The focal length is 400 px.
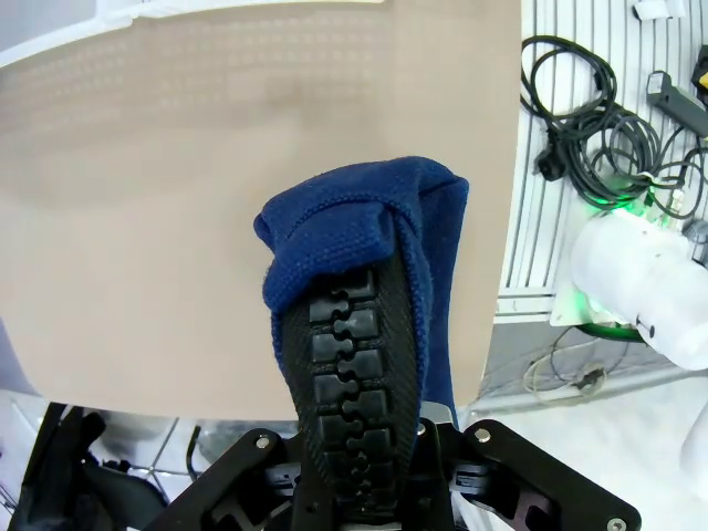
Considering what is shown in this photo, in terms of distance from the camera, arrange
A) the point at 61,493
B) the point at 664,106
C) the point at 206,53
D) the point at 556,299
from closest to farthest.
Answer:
the point at 206,53 < the point at 664,106 < the point at 556,299 < the point at 61,493

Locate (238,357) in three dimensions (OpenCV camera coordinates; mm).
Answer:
(-123, 89, 401)

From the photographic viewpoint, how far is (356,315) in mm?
68

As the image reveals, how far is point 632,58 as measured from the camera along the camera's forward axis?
1.340 ft

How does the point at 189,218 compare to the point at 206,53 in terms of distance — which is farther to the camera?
the point at 189,218

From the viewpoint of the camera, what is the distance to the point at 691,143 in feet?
1.443

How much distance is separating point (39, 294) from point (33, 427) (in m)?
2.116

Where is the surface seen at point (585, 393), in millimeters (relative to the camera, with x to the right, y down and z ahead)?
(1061, 560, 1592)

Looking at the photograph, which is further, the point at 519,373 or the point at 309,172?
the point at 519,373

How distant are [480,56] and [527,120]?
182 millimetres

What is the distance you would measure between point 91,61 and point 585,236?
617 mm

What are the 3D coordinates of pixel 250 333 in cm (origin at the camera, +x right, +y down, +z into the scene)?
(-10.6, 6.1, 38.9)

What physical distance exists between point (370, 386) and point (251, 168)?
0.292 m

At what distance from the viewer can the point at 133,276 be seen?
0.356 meters

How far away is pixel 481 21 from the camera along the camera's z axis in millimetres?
283

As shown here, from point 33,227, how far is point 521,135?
0.577 m

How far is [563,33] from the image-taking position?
40.0 centimetres

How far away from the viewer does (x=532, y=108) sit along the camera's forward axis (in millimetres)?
426

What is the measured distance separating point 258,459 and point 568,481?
8.0 centimetres

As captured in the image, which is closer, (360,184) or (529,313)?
(360,184)

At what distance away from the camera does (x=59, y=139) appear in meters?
0.293

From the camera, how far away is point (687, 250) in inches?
16.66

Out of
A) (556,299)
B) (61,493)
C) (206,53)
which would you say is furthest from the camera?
(61,493)
